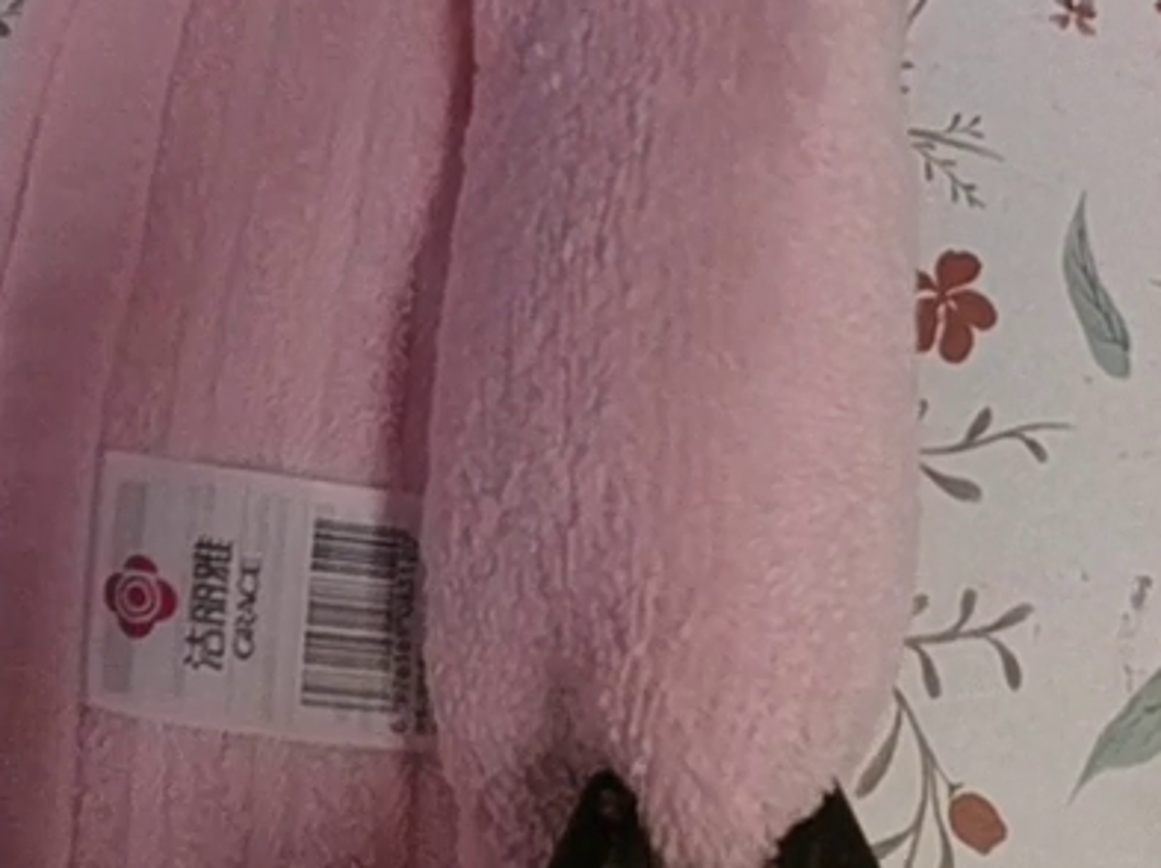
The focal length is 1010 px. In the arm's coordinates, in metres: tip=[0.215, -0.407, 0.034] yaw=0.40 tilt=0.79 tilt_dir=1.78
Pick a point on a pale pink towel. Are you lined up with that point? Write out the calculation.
Pale pink towel: at (675, 420)
Where the gripper would land if lowered straight down: (713, 811)
Gap right in the image ~ -0.007 m
Gap up in the image ~ 0.038 m
Image right, in the arm's axes = (cos(yaw), sin(yaw)) = (cos(0.40), sin(0.40)) = (0.921, 0.389)
Image up, in the arm's axes = (-sin(yaw), cos(yaw)) = (-0.389, 0.921)
Move = gap right * image right + gap up * image up = -0.007 * (0.921, 0.389) + 0.038 * (-0.389, 0.921) = (-0.021, 0.032) m
Target = tip + move = (0.215, -0.407) + (-0.021, 0.032) = (0.194, -0.375) m
Length of the move = sqrt((-0.021)**2 + 0.032**2) = 0.038 m
Lined up (within 0.02 m)? 0.038 >= 0.02, so no
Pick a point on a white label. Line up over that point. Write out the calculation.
White label: at (255, 609)
Where the gripper would land if lowered straight down: (713, 811)
Gap right in the image ~ -0.051 m
Gap up in the image ~ 0.020 m
Image right, in the arm's axes = (cos(yaw), sin(yaw)) = (cos(0.40), sin(0.40)) = (0.921, 0.389)
Image up, in the arm's axes = (-sin(yaw), cos(yaw)) = (-0.389, 0.921)
Move = gap right * image right + gap up * image up = -0.051 * (0.921, 0.389) + 0.020 * (-0.389, 0.921) = (-0.055, -0.001) m
Target = tip + move = (0.215, -0.407) + (-0.055, -0.001) = (0.160, -0.408) m
Length of the move = sqrt((-0.055)**2 + (-0.001)**2) = 0.055 m
Lined up already (within 0.02 m)? 0.055 >= 0.02, so no
